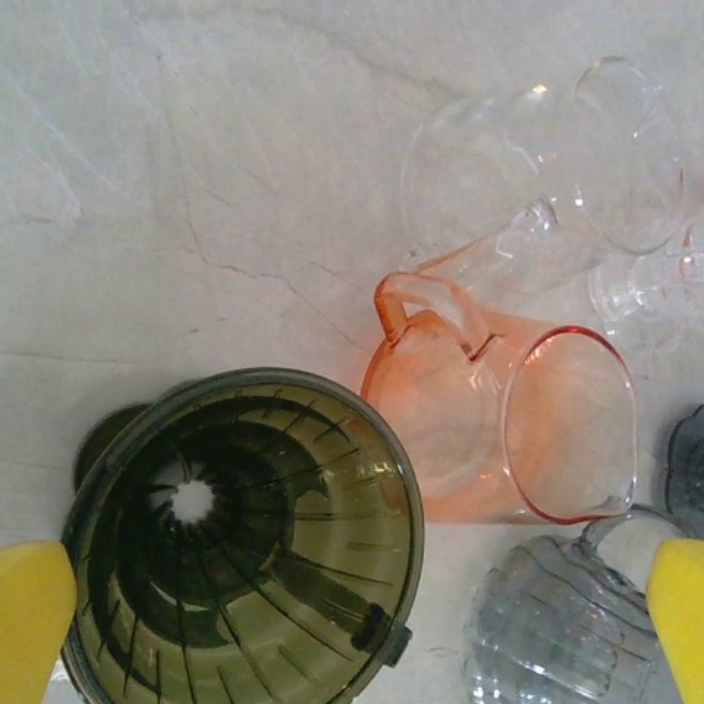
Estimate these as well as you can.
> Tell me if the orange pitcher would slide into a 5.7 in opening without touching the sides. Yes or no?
yes
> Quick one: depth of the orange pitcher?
That's 8.6 in.
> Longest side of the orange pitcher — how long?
Around 4.5 in, longest side.
